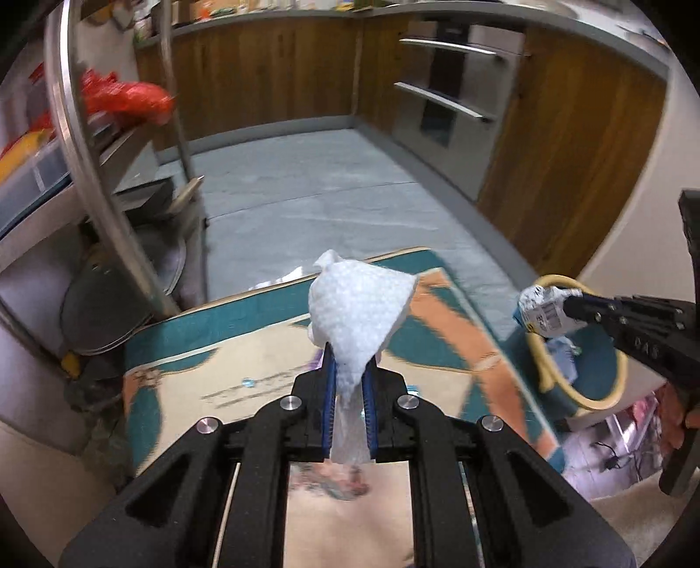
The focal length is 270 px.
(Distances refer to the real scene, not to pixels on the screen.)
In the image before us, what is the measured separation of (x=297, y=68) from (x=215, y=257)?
1151mm

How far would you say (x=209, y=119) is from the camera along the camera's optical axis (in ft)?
3.683

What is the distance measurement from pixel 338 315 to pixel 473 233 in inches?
34.55

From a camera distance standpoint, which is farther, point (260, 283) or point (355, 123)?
point (355, 123)

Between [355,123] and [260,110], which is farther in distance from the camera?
[355,123]

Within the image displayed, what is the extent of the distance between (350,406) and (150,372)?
1.028ft

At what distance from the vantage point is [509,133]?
0.556 meters

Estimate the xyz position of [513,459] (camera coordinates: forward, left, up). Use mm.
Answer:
(49, -43, -45)

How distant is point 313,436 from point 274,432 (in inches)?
0.43

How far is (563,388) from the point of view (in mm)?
251

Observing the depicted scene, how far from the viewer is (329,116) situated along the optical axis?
1.383 meters

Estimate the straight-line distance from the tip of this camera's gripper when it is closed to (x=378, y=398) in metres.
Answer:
0.053

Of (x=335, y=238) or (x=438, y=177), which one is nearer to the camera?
(x=335, y=238)

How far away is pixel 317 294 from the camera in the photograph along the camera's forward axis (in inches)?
4.54

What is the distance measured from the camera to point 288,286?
376mm

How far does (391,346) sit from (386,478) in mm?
163

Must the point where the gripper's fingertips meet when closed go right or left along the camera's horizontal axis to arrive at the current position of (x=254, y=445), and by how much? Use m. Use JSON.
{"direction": "left", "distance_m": 0.023}

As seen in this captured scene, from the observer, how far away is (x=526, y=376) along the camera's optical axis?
1.043 feet

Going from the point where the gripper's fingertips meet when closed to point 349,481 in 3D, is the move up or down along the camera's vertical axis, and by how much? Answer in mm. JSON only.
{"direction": "down", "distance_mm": 164}

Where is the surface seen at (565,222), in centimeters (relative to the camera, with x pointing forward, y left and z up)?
(48.6, -53.7, 15.8)

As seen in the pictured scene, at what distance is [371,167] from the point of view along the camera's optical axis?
1139 millimetres

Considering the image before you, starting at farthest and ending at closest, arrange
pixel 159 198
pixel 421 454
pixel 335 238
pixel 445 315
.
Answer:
1. pixel 335 238
2. pixel 159 198
3. pixel 445 315
4. pixel 421 454

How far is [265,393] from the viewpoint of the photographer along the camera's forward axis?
0.281m

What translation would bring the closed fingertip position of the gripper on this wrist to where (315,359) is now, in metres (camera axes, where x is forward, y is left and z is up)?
(0.181, 0.037, -0.052)

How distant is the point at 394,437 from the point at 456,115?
0.964 metres

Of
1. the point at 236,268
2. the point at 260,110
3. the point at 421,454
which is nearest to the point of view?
the point at 421,454

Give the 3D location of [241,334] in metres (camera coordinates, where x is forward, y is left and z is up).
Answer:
(0.324, 0.136, -0.062)
